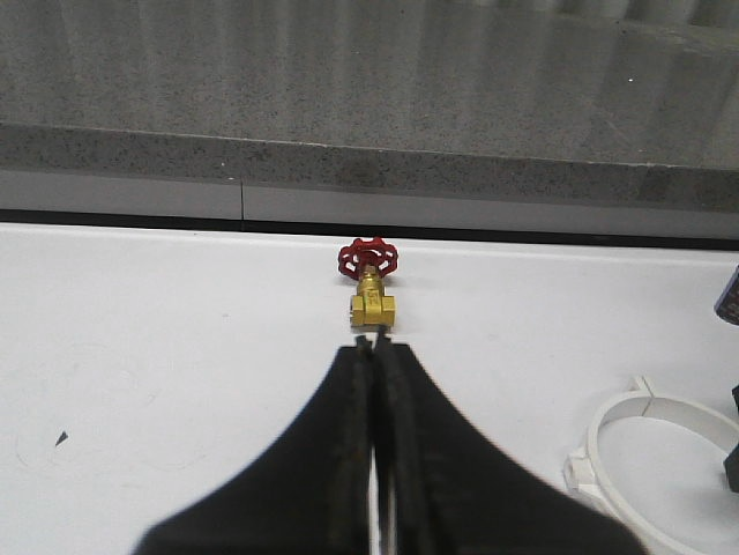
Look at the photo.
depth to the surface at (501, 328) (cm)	47
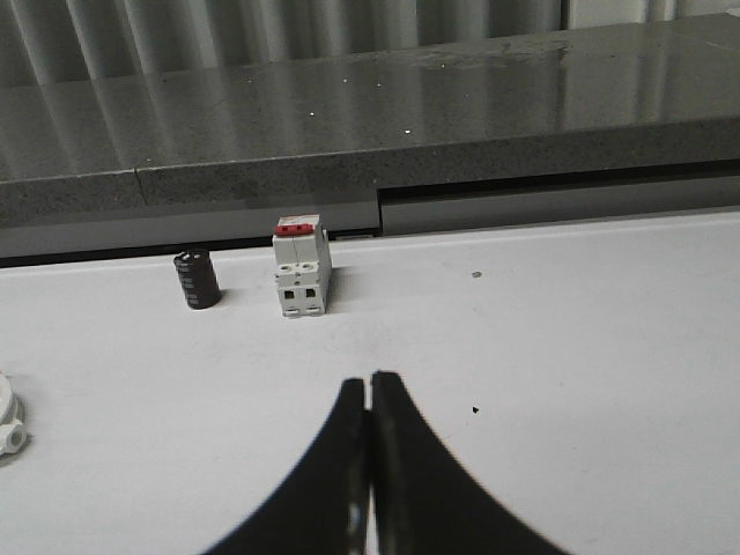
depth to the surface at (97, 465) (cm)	35
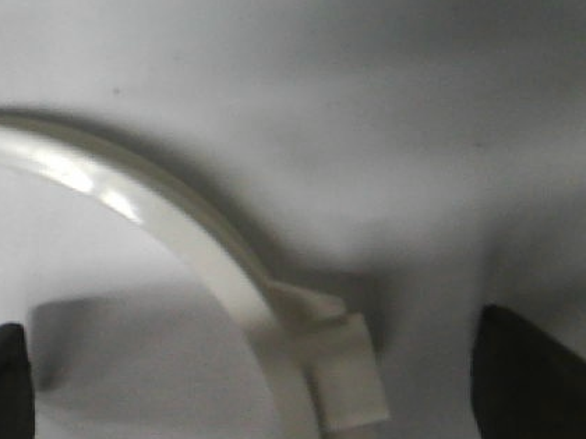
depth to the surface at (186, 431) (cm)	13
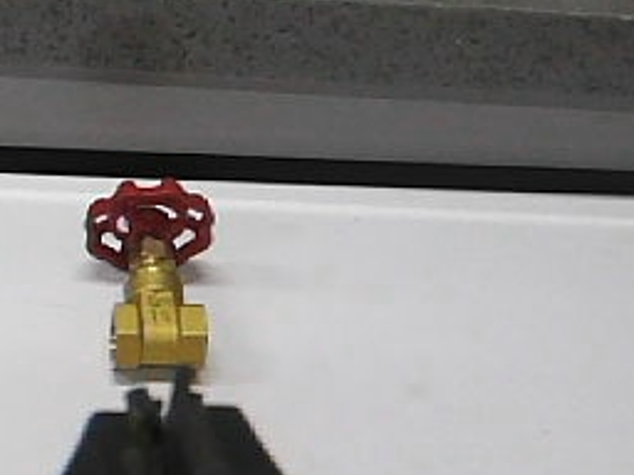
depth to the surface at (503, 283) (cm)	53
